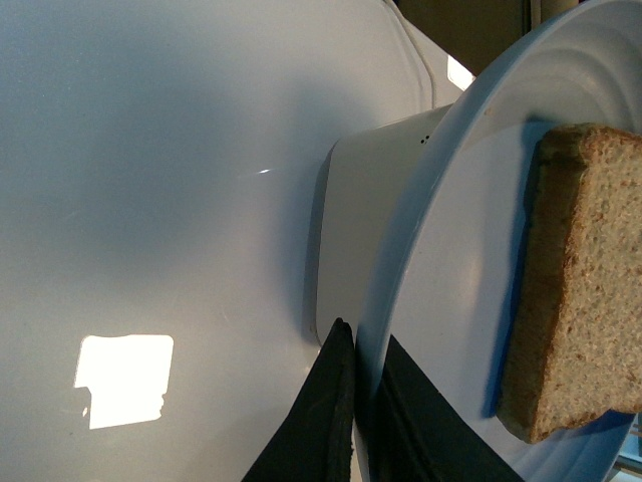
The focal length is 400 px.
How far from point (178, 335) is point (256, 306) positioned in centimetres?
8.0

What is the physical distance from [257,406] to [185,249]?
0.168 metres

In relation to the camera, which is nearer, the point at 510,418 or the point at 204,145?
the point at 510,418

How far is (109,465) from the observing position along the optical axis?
303 millimetres

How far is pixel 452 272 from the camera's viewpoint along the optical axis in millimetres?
126

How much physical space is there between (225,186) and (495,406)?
296mm

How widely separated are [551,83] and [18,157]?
32.0 cm

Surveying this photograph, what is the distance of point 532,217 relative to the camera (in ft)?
0.469

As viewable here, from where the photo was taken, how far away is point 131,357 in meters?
0.317

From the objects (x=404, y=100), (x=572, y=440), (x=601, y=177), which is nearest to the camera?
(x=601, y=177)

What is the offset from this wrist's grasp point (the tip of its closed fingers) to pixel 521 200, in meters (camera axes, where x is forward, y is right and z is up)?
(0.037, 0.061, 0.037)

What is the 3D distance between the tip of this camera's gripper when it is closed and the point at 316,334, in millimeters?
344

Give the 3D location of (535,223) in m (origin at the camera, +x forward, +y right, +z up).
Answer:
(0.142, 0.077, 0.008)

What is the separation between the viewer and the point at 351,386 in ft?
0.251

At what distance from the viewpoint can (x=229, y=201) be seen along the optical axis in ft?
1.245

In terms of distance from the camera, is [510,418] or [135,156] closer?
[510,418]

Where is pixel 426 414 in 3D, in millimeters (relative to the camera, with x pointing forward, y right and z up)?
(69, 18, -29)

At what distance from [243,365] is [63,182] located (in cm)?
21.7

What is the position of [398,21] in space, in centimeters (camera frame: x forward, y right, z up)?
(54.9, 10.8, 31.0)

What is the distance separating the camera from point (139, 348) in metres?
0.322

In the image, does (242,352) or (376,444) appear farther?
(242,352)

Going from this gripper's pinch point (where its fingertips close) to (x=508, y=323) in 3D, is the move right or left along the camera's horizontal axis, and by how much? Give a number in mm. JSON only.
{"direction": "right", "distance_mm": 62}

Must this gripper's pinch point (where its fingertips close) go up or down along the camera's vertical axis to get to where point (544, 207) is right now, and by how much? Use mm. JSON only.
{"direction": "up", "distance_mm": 35}

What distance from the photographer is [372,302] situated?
8.7cm

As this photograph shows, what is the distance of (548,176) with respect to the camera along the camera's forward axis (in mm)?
139

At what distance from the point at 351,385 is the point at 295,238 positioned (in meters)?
0.352

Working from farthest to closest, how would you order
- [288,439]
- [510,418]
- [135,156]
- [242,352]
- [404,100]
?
[404,100], [242,352], [135,156], [510,418], [288,439]
